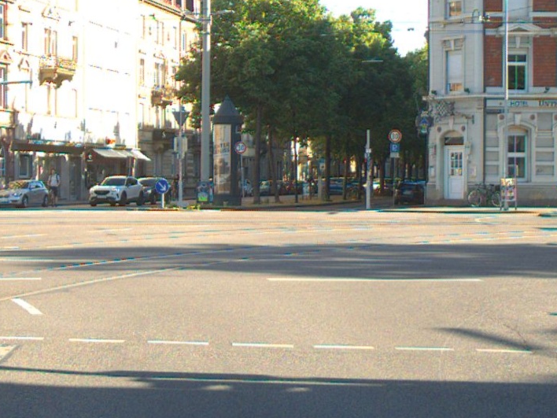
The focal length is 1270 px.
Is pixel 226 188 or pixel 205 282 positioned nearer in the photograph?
pixel 205 282

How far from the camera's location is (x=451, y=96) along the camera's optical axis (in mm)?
59032

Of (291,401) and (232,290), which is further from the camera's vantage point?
(232,290)

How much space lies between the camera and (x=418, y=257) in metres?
21.0

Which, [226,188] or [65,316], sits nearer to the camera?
[65,316]

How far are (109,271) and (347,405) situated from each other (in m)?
9.56

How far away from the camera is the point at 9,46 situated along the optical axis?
74.7m

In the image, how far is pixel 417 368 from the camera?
9.78 meters

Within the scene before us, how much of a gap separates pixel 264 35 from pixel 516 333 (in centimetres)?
5699

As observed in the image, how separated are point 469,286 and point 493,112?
141 feet

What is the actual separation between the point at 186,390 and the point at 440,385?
1.86m

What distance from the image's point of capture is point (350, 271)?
59.6 feet

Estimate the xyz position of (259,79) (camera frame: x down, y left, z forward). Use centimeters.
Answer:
(-657, 103, 6763)

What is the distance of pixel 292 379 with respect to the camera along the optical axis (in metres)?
9.10

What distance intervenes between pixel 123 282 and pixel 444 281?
4.28 metres

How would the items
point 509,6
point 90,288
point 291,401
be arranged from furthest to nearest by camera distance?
point 509,6
point 90,288
point 291,401

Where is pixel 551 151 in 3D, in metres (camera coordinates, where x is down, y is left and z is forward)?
(-2.51, -12.44, 58.51)

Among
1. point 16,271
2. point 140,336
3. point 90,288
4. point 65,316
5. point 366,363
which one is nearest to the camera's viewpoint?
point 366,363

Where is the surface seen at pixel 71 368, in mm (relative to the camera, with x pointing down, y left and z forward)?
(1096, 1492, 9157)

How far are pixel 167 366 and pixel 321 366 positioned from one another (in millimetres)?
1192

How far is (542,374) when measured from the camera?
9.60 metres

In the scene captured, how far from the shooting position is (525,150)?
5877 centimetres

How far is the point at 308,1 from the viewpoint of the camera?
6973cm
